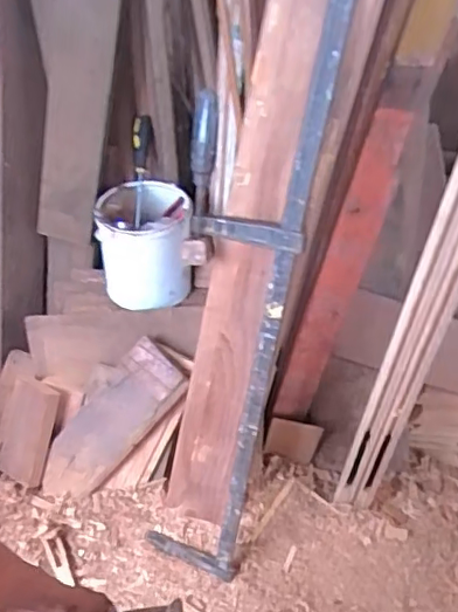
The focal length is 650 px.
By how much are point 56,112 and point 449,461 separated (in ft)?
3.436

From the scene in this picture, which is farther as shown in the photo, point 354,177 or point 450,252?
point 354,177

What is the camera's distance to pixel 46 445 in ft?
4.170

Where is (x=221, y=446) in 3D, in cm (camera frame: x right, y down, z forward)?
(-1.4, 24.7, 111.4)

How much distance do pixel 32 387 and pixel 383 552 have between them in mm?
767

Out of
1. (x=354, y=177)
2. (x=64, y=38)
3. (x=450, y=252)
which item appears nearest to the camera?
(x=450, y=252)

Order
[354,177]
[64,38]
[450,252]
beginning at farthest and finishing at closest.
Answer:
[64,38] > [354,177] > [450,252]

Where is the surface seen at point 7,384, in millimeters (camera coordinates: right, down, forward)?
(-493, 176, 1405)

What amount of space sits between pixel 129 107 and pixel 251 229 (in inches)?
21.11

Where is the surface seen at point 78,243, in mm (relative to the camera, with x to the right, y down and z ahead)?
(-307, -120, 1330)

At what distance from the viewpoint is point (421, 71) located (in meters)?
0.963

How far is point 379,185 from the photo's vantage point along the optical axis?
1.070m

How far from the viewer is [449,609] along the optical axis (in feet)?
3.731

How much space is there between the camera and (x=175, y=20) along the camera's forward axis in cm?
126.0

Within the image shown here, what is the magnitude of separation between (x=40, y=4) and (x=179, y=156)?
360mm

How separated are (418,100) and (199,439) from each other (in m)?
0.629

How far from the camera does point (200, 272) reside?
1.341 m

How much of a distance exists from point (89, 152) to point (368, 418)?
715mm

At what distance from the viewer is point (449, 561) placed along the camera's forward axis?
1188 millimetres

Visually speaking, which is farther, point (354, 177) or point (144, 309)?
point (144, 309)

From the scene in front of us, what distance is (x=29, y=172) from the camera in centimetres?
131.2

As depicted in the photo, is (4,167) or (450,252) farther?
(4,167)

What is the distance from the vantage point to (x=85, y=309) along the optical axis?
52.65 inches
